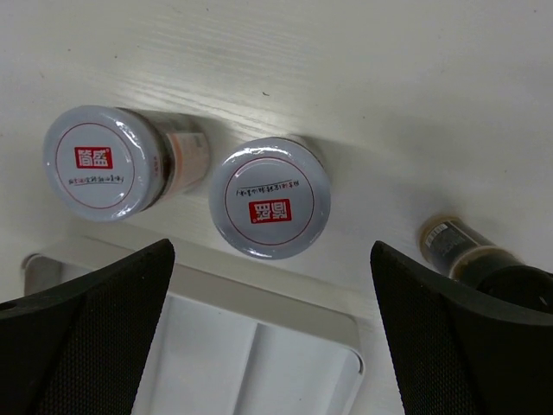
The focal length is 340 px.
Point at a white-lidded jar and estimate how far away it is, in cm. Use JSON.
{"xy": [116, 160], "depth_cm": 17.0}
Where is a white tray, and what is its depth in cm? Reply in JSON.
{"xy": [238, 349], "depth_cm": 29.0}
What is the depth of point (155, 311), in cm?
13.0
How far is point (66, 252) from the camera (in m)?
0.258
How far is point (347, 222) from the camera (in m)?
0.259
